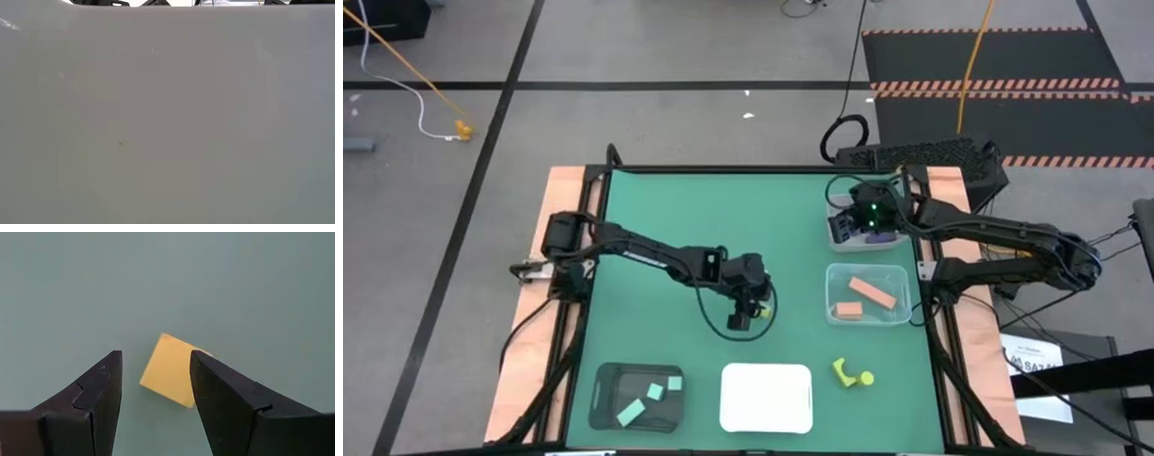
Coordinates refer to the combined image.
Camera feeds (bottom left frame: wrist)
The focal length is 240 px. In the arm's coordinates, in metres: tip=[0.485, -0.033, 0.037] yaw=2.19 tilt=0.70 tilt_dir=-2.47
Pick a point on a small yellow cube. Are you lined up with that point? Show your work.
Small yellow cube: pixel (171, 370)
Spot straight below the gripper: (155, 370)
Gap right in the image ≈ 0.008 m
Gap up in the image ≈ 0.001 m
Image right, in the arm's axes = (cos(yaw), sin(yaw)) = (cos(2.19), sin(2.19)) = (-0.580, 0.814)
Image up, in the arm's axes = (-sin(yaw), cos(yaw)) = (-0.814, -0.580)
Move = gap right × image right + gap up × image up = 0.008 × (-0.580, 0.814) + 0.001 × (-0.814, -0.580) = (-0.005, 0.006) m
New position = tip + move = (0.485, -0.033) + (-0.005, 0.006) = (0.480, -0.027) m
Length of the move = √((-0.005)² + 0.006²) = 0.008 m
Lined up (within 0.02 m)? 0.008 < 0.02, so yes
